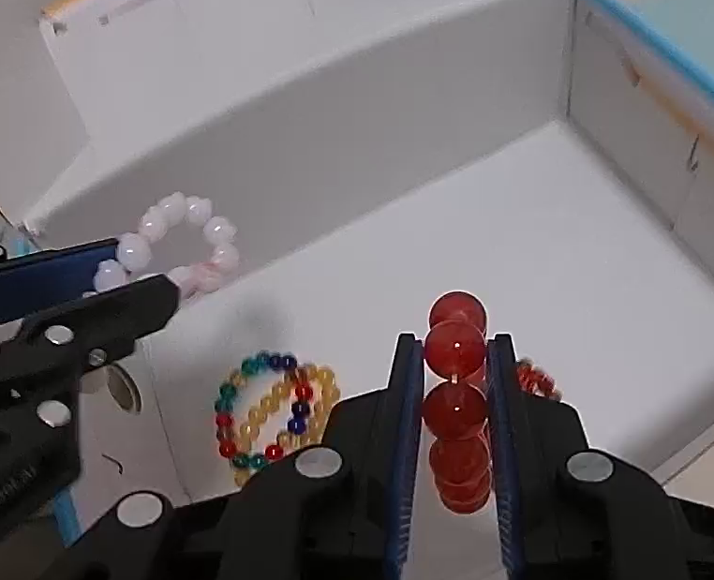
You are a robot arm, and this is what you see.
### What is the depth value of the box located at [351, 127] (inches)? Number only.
12.0

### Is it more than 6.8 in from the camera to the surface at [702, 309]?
Yes.

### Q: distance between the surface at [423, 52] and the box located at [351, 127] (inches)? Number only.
2.2

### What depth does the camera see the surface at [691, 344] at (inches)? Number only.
11.0

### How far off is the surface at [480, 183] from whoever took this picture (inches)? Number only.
14.2

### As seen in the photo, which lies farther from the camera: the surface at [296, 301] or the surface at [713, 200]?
surface at [296, 301]

